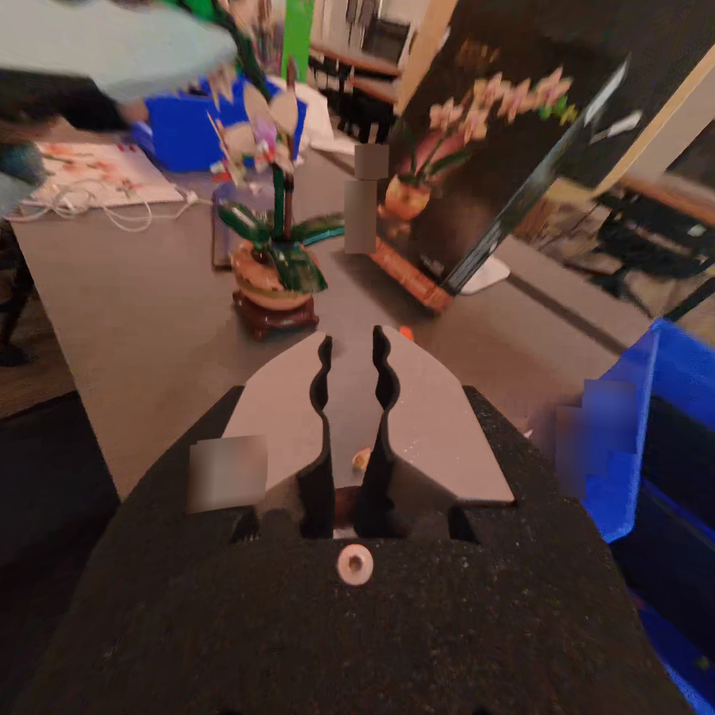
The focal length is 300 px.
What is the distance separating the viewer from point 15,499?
0.283 meters

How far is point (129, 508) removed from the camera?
6.1cm

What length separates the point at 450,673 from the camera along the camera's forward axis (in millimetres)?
39

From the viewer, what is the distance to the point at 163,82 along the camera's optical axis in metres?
0.124

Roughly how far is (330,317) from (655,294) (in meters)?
3.255

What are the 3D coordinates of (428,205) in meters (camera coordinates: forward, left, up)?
(0.349, -0.083, 0.177)

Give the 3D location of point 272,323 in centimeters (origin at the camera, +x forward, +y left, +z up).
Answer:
(29.4, 8.4, 3.3)

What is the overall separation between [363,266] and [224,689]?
440 millimetres

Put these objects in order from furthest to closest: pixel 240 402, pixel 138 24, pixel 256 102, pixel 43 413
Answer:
pixel 43 413 → pixel 256 102 → pixel 138 24 → pixel 240 402

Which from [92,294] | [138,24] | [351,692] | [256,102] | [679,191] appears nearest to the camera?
[351,692]

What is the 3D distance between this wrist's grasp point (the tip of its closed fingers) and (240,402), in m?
0.069

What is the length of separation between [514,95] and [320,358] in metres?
0.367

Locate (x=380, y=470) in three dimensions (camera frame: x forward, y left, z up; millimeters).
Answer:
(224, -17, -84)

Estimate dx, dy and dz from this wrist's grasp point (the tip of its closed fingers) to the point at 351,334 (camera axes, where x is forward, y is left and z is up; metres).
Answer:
(0.198, 0.005, 0.015)

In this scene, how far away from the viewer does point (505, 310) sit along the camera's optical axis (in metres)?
0.450

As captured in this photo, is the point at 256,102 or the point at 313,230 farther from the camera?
the point at 313,230

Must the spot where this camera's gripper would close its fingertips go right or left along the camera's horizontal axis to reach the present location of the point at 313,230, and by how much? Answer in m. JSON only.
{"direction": "left", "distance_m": 0.038}

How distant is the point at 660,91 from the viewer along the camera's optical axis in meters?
0.286

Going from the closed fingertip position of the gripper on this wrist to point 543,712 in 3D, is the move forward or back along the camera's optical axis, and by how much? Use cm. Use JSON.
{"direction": "back", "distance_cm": 10.7}

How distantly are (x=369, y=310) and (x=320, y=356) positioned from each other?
0.917ft

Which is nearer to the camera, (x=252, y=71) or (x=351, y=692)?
(x=351, y=692)

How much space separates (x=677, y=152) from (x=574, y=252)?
325.4cm

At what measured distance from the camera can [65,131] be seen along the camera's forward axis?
1.629 ft

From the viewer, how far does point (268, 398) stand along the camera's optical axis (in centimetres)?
8.8

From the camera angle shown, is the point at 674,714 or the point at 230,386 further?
the point at 230,386

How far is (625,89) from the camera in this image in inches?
11.75

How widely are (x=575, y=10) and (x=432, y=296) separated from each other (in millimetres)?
323
